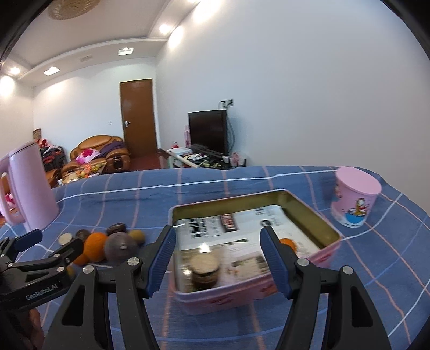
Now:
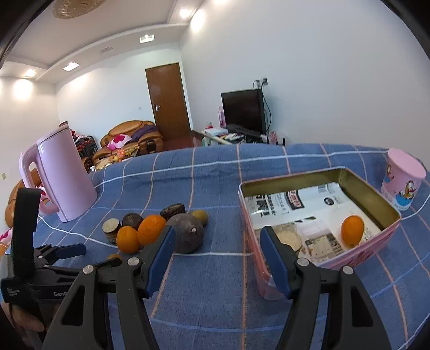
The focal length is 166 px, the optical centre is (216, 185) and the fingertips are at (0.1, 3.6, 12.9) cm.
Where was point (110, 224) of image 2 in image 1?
[65, 238]
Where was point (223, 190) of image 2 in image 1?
[164, 212]
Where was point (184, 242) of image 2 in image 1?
[119, 257]
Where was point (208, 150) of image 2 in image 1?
[154, 173]
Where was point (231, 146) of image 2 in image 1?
[175, 171]
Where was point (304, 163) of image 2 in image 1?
[244, 186]
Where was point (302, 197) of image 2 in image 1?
[238, 220]
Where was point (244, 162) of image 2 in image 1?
[184, 186]
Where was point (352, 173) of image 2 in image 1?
[292, 195]
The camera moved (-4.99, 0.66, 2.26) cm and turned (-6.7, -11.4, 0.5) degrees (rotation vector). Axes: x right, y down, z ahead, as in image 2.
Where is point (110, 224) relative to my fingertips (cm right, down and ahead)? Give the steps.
Same point in image 1: (65, 238)
Lens distortion: too large to triangulate
Estimated depth ≈ 21.4 cm
Right of the camera ≈ -16.6 cm
Down from the camera ≈ 6.1 cm
From the fingertips = (right, down, depth) − fingertips = (-16.6, 6.1, 21.4) − (0.1, 3.6, 12.9) = (-16.7, 2.5, 8.5) cm
Between the fingers? no
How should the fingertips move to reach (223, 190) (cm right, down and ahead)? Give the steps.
Same point in image 1: (164, 212)
Lens distortion: too large to triangulate
Estimated depth ≈ 28.8 cm
Right of the camera = (x − centre x) × depth ÷ focal length = (223 − 216) × 28.8 ÷ 166 = 1.2 cm
Down from the camera = (y − centre y) × depth ÷ focal length = (190 − 185) × 28.8 ÷ 166 = 0.9 cm
From the fingertips = (right, down, depth) − fingertips = (1.2, 0.9, 28.8) − (0.1, 3.6, 12.9) = (1.1, -2.7, 15.9) cm
Between the fingers? no
